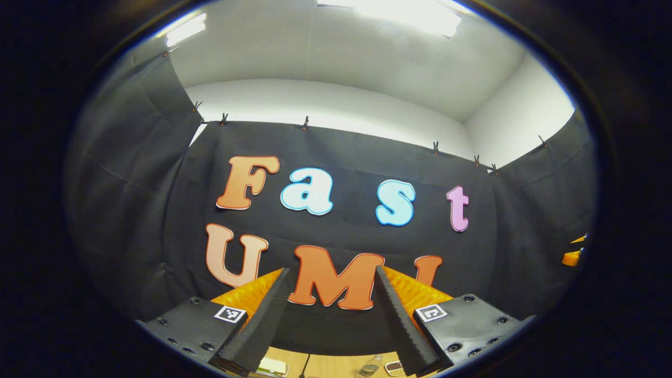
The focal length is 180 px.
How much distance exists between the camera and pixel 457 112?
1.64 m

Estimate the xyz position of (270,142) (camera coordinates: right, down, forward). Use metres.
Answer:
(-0.333, -0.274, 0.817)

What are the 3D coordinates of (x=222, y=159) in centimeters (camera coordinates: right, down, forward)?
(-59.1, -17.9, 75.6)

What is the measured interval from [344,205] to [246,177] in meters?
0.46

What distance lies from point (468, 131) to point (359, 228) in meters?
2.18

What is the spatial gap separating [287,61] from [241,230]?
77.69 inches

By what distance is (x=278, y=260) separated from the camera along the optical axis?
58.9 centimetres

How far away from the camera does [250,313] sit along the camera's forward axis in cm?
6.5

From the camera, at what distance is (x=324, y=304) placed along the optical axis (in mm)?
518

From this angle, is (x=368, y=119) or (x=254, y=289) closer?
(x=254, y=289)

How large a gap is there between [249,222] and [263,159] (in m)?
0.34

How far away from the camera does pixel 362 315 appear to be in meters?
0.51

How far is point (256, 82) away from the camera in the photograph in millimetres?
1588

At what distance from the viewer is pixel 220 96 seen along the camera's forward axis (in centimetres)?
141.1

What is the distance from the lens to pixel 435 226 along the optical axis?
70.8cm

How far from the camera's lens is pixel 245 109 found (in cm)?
138.6

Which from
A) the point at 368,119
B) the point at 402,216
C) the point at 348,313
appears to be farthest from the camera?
the point at 368,119

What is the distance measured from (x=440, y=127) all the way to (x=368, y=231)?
1.81 meters

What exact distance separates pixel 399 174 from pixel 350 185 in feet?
0.86

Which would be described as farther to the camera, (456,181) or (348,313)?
(456,181)

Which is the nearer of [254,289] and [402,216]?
[254,289]

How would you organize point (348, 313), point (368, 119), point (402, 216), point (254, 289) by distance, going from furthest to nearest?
point (368, 119) → point (402, 216) → point (348, 313) → point (254, 289)

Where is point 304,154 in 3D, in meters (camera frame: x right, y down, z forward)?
(-0.148, -0.185, 0.800)
